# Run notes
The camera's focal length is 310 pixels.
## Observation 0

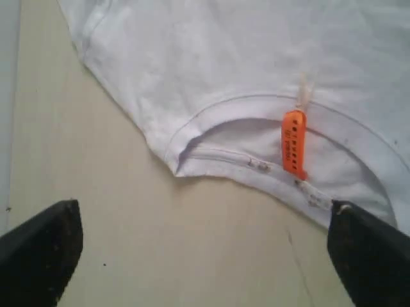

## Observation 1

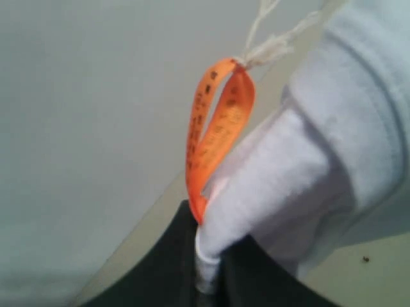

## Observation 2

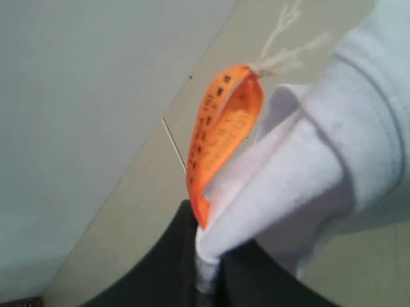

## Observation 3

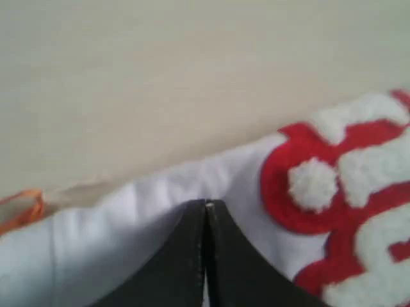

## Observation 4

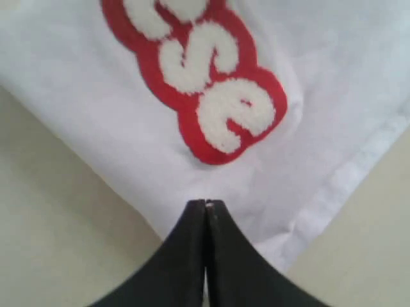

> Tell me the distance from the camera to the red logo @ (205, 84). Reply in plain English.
About 205mm from the camera.
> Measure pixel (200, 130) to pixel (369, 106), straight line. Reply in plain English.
Close to 123mm.
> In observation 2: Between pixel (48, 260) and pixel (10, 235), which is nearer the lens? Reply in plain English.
Pixel (10, 235) is closer.
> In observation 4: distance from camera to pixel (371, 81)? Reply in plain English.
Roughly 225mm.
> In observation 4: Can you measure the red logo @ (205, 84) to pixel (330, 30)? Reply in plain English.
roughly 94mm
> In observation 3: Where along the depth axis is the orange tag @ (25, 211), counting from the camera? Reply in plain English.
About 140mm.
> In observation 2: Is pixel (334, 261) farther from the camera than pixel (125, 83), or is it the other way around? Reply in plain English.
Pixel (125, 83) is the more distant one.
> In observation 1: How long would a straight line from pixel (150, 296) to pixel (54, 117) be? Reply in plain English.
541mm or so.
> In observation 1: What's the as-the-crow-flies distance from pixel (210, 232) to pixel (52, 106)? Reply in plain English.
508mm or so.
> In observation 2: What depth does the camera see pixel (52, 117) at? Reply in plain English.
574mm.
